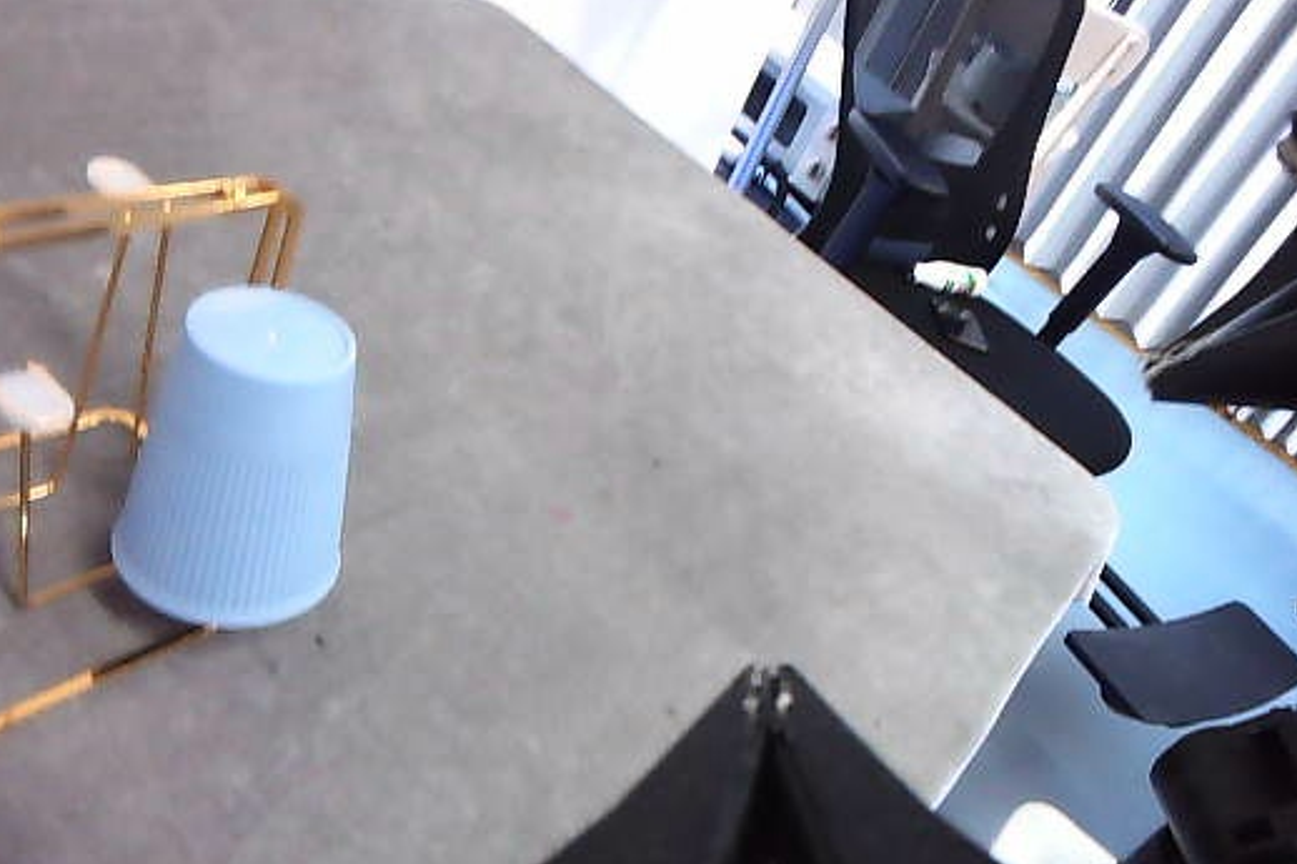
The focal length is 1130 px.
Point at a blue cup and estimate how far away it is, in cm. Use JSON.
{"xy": [229, 529], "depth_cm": 40.6}
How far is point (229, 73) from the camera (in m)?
0.783
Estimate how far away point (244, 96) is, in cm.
77.1
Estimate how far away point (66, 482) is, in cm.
49.5
